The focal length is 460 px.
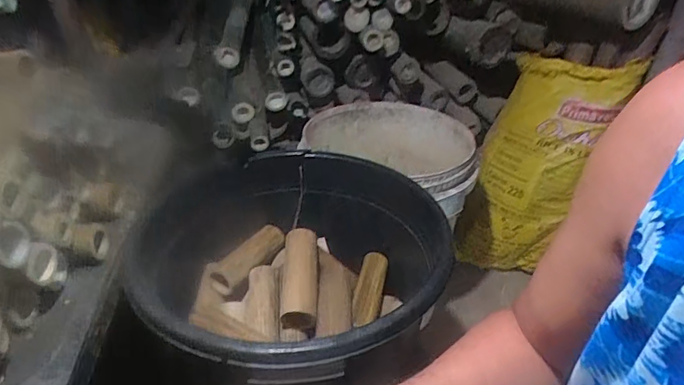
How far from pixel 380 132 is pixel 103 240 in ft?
2.387

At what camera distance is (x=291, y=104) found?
4.341 ft

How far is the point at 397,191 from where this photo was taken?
0.876m

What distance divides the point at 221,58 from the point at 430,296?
84.1 centimetres

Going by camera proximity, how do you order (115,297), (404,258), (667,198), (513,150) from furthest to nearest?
(513,150)
(404,258)
(115,297)
(667,198)

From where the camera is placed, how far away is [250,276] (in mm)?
799

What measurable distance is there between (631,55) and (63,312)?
3.925ft

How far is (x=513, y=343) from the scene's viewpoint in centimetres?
38.8

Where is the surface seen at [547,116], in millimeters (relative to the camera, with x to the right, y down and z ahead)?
(503, -184, 1163)

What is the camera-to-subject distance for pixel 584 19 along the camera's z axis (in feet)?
3.821

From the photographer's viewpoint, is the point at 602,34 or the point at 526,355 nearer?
the point at 526,355

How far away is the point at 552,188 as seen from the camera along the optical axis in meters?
1.191

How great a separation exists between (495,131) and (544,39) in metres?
0.255

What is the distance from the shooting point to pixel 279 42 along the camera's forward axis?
1.216 m

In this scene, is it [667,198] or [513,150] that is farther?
[513,150]

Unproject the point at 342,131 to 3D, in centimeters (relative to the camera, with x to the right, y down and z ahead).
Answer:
(0.0, -15.2, 117.3)

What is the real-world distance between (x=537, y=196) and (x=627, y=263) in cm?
100.7

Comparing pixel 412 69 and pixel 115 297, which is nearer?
pixel 115 297

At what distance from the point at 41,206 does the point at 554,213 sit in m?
1.131

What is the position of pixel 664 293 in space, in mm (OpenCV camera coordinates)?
(159, 50, 233)

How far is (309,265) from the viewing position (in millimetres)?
806

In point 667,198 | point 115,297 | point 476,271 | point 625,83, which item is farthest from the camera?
point 476,271

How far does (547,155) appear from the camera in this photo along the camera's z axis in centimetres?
117.5
